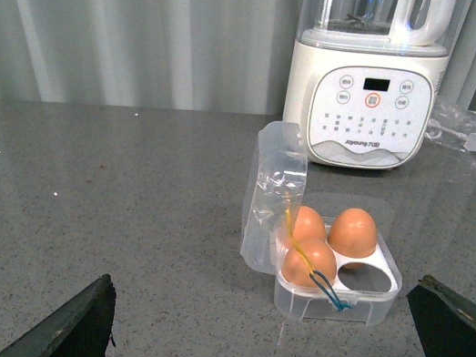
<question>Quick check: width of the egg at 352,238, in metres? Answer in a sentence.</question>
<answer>The span of the egg at 352,238 from edge to edge is 0.04 m.</answer>
